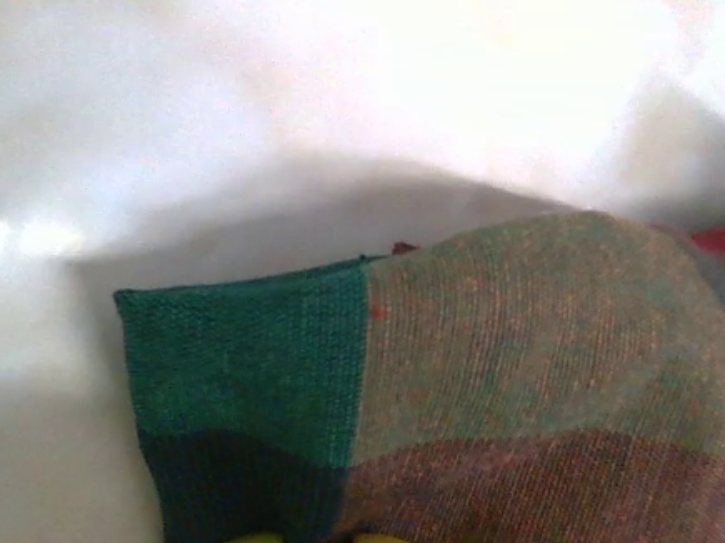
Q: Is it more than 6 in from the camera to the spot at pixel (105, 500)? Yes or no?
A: No.
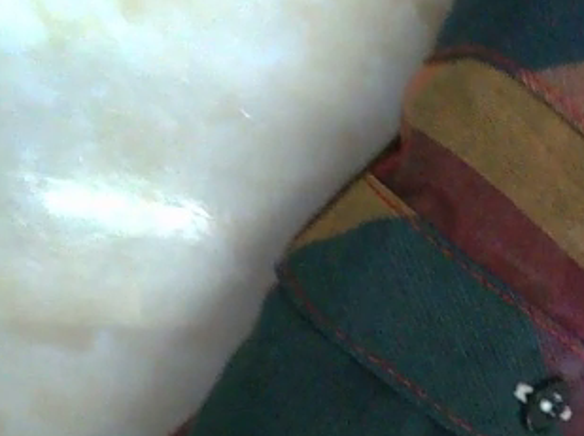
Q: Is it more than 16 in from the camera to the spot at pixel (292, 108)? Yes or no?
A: No.
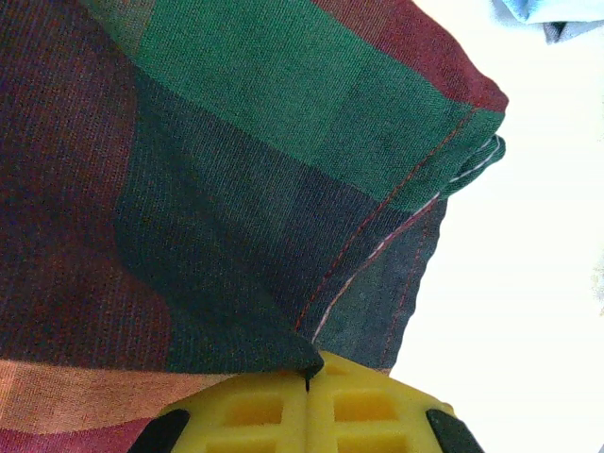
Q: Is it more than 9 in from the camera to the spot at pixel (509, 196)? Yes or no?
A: No.
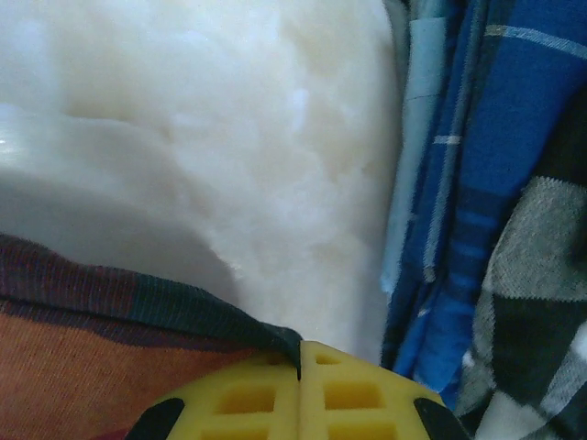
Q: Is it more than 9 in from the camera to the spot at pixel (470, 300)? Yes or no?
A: No.
